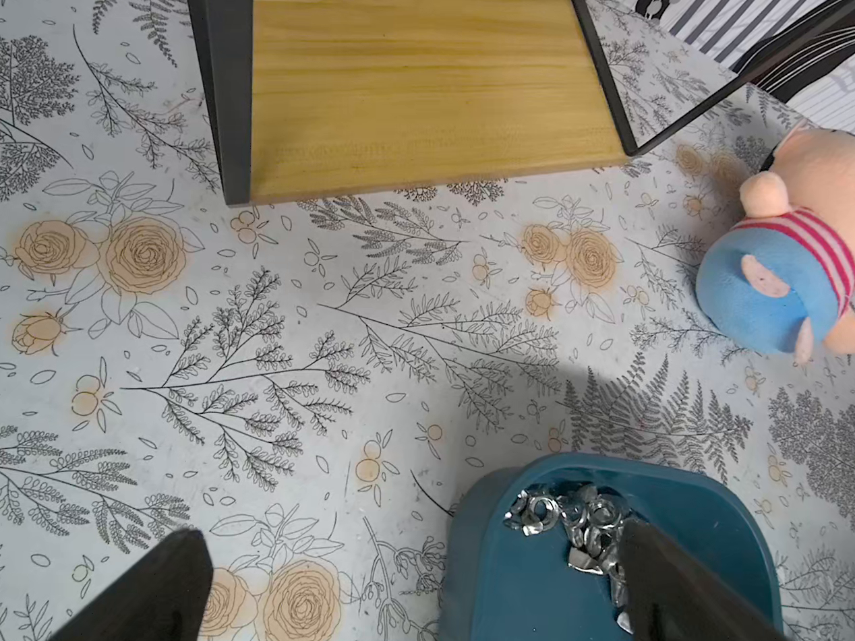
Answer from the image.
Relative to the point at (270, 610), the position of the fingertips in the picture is higher.
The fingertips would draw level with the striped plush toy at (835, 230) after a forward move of 0.227 metres.
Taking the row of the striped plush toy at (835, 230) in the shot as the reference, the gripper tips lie below it.
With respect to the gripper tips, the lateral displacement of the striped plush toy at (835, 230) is 0.292 metres right.
